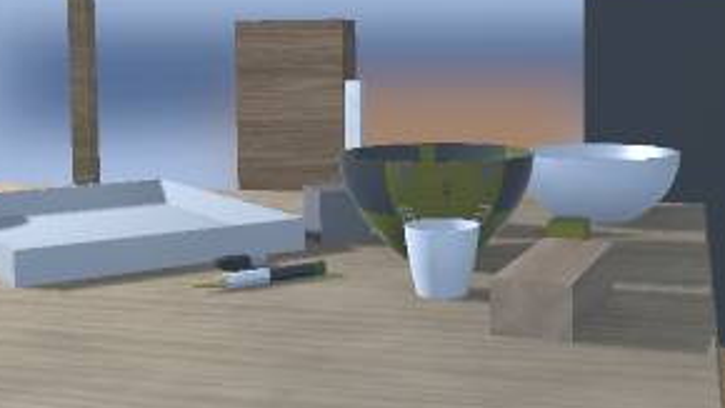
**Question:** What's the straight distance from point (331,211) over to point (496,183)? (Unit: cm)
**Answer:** ~16 cm

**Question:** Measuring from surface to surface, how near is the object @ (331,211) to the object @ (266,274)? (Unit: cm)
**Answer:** ~10 cm

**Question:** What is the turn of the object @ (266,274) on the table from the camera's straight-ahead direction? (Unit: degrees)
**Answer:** ~58°

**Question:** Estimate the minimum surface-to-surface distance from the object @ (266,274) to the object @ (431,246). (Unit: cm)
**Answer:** ~7 cm

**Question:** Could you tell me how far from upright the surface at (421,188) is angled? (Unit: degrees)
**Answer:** ~16°

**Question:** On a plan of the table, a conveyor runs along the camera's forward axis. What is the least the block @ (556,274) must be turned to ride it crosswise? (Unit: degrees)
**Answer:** ~66°

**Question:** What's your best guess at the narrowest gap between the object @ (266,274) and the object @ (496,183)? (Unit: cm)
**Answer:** ~5 cm

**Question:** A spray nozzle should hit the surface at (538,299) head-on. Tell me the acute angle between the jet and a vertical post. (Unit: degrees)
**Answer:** ~90°

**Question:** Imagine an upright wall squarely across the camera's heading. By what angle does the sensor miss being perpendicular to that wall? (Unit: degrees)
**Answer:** ~81°

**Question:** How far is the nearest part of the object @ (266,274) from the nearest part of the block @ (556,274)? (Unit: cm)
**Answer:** ~14 cm

